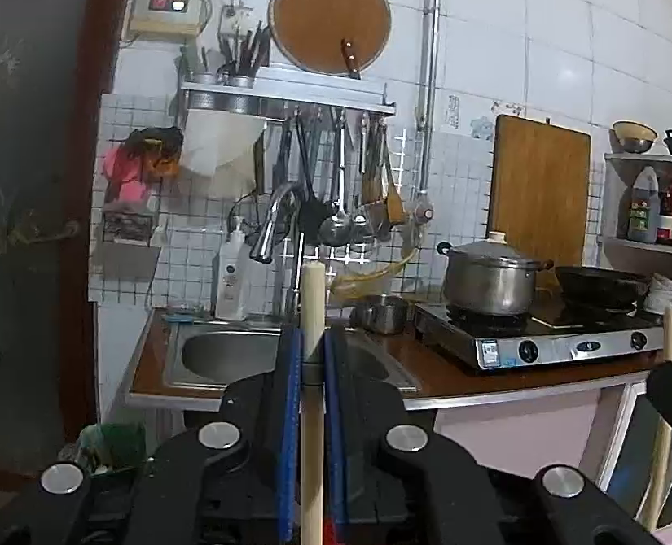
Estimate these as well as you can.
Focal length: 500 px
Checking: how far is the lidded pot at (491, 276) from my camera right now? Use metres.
Approx. 1.180 metres.

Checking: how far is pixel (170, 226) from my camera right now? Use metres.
Approx. 1.338 metres.

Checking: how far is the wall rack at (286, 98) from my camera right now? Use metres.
Approx. 1.290 metres.

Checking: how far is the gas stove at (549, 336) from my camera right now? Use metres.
Approx. 1.164 metres.

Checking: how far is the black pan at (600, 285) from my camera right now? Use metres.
Approx. 1.302 metres.

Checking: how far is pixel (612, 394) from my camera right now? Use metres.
Approx. 1.189 metres.

